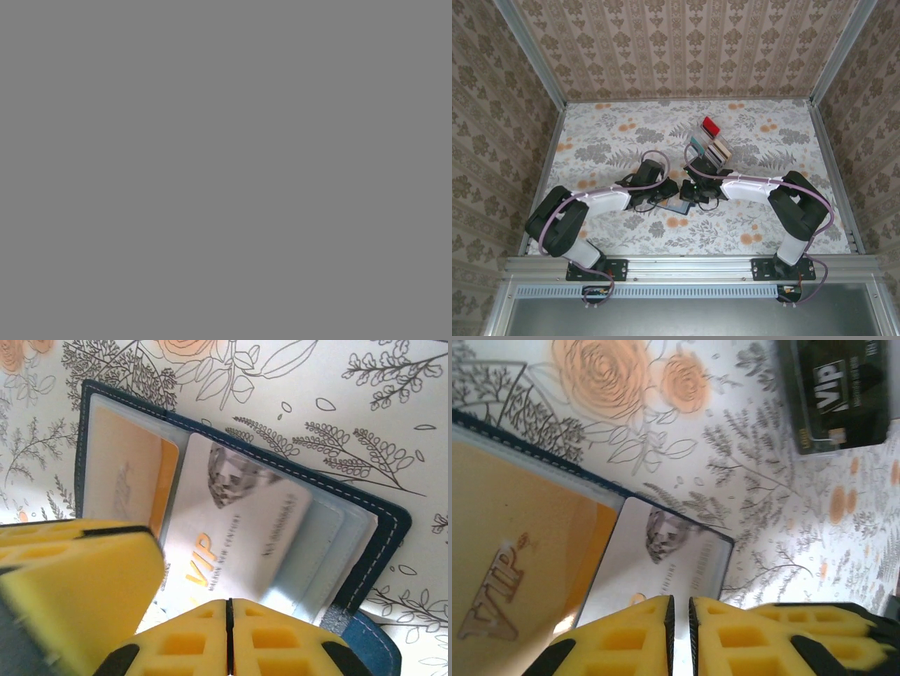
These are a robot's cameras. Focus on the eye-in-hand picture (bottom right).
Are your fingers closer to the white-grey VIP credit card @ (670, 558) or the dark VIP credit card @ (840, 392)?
The white-grey VIP credit card.
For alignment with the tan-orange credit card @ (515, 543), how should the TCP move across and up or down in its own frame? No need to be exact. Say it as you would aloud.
Left by five centimetres and up by two centimetres.
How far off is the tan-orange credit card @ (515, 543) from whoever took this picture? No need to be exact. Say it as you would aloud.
Nine centimetres.
